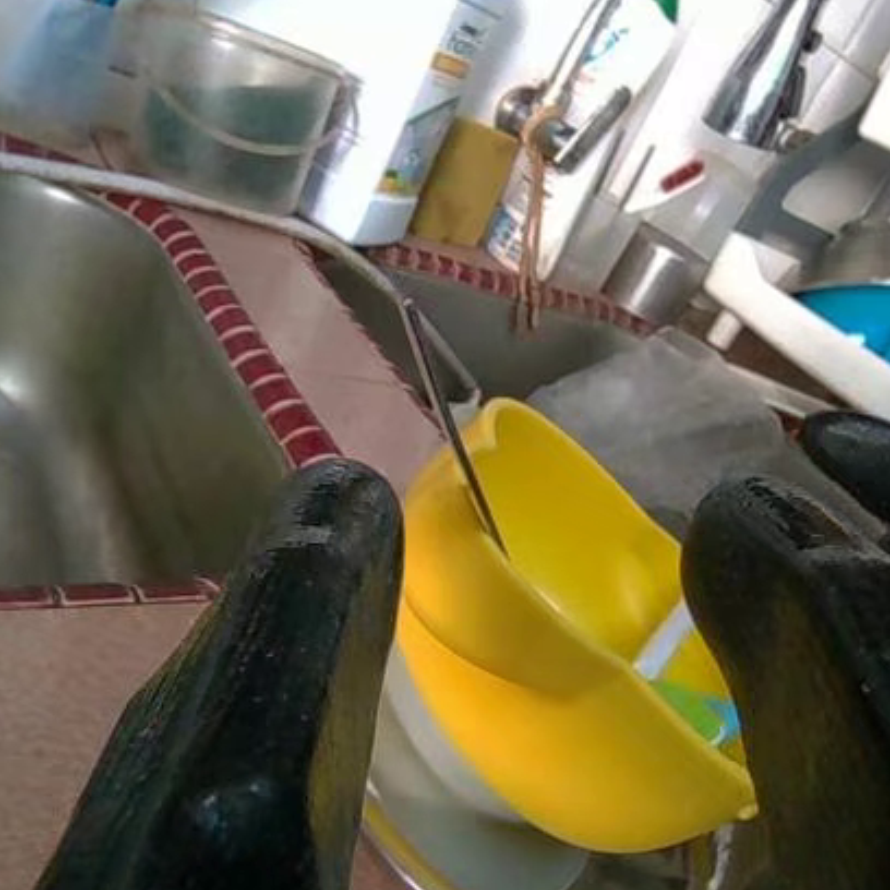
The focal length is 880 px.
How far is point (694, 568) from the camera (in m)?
0.10
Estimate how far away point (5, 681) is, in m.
0.19
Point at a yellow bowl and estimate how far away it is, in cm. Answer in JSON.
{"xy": [522, 644], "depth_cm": 15.6}
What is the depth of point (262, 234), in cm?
51.3
